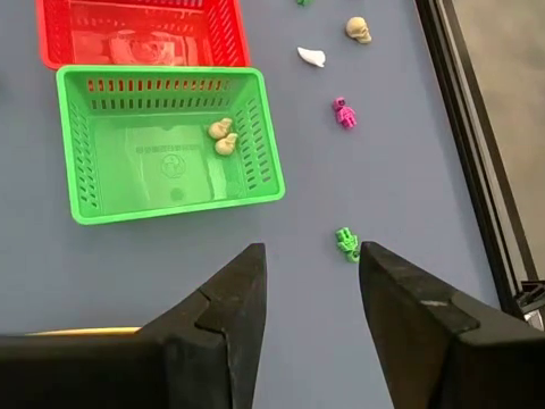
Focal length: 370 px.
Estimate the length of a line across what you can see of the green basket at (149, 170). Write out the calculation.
True size ≈ 15.0 cm
Edge pixels: (65, 146), (270, 124)
Size in the image = √((270 - 65)² + (146 - 124)²) = 206 px
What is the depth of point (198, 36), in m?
0.361
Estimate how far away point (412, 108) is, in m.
0.447
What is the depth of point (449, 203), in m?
0.433
